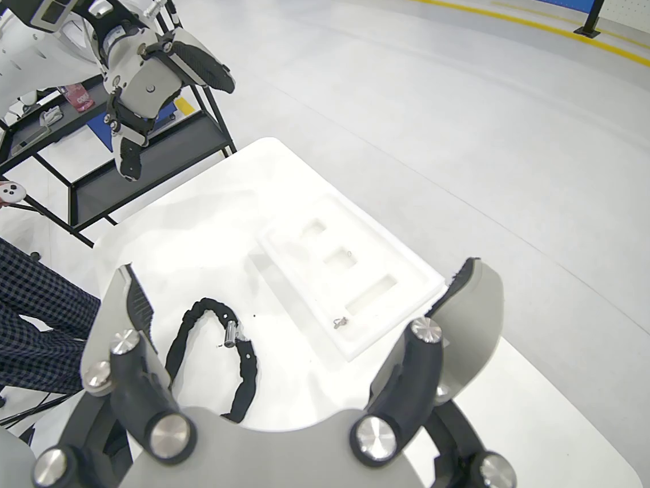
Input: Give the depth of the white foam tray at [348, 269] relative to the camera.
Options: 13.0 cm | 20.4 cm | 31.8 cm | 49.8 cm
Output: 49.8 cm
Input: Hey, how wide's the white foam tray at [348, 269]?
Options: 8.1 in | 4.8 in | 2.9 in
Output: 8.1 in
